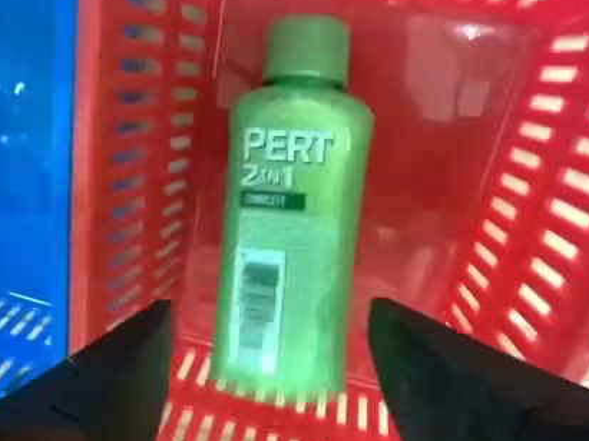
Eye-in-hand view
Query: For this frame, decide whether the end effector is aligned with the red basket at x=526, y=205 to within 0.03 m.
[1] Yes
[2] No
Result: [2]
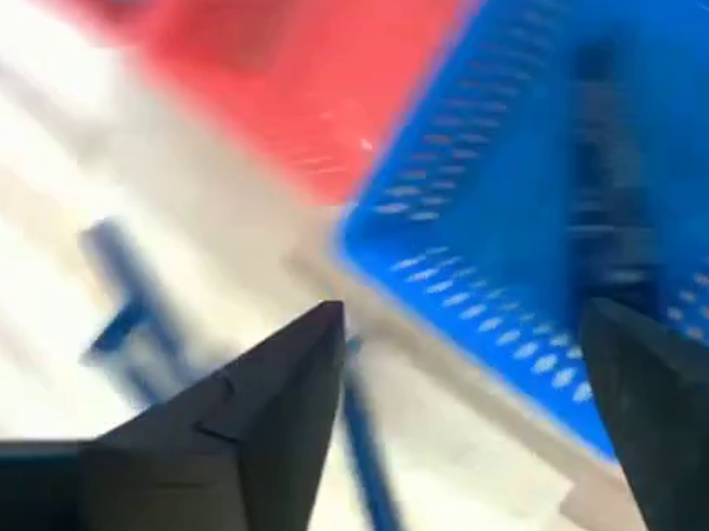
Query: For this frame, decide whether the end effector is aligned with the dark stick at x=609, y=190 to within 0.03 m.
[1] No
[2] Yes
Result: [1]
